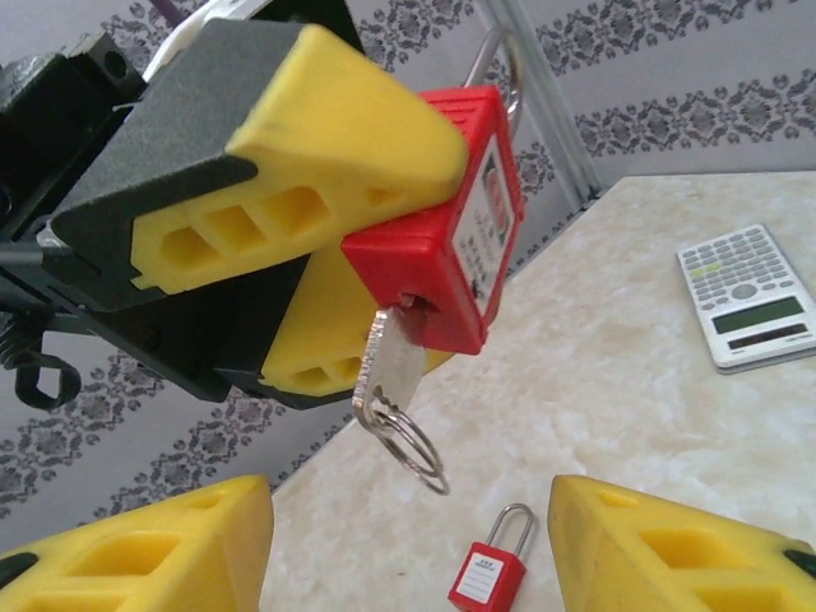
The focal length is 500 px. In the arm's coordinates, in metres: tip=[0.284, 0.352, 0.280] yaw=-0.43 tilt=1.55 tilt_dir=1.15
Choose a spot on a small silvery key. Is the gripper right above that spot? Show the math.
Small silvery key: pixel (393, 361)
Where the gripper would land: (411, 500)
Error right in the image ≈ 0.009 m (as if seen from straight overhead; perspective puts the point's pixel left of the landing spot)
Error up in the image ≈ 0.015 m
Image right, in the arm's axes = (cos(yaw), sin(yaw)) = (cos(-0.43), sin(-0.43)) = (0.909, -0.417)
Image up, in the arm's axes = (-sin(yaw), cos(yaw)) = (0.417, 0.909)
Move = error right × image right + error up × image up = 0.009 × (0.909, -0.417) + 0.015 × (0.417, 0.909) = (0.014, 0.010) m
New position = tip + move = (0.284, 0.352) + (0.014, 0.010) = (0.298, 0.362) m
Distance to move = √(0.014² + 0.010²) = 0.017 m
Lined up (within 0.02 m)? 0.017 < 0.02, so yes
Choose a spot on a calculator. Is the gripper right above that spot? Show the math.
Calculator: pixel (750, 298)
Where the gripper would land: (411, 500)
Error right in the image ≈ 0.186 m
Error up in the image ≈ 0.305 m
Image right, in the arm's axes = (cos(yaw), sin(yaw)) = (cos(-0.43), sin(-0.43)) = (0.909, -0.417)
Image up, in the arm's axes = (-sin(yaw), cos(yaw)) = (0.417, 0.909)
Move = error right × image right + error up × image up = 0.186 × (0.909, -0.417) + 0.305 × (0.417, 0.909) = (0.296, 0.200) m
New position = tip + move = (0.284, 0.352) + (0.296, 0.200) = (0.580, 0.552) m
Distance to move = √(0.296² + 0.200²) = 0.357 m
Lined up (within 0.02 m)? 0.357 ≥ 0.02, so no
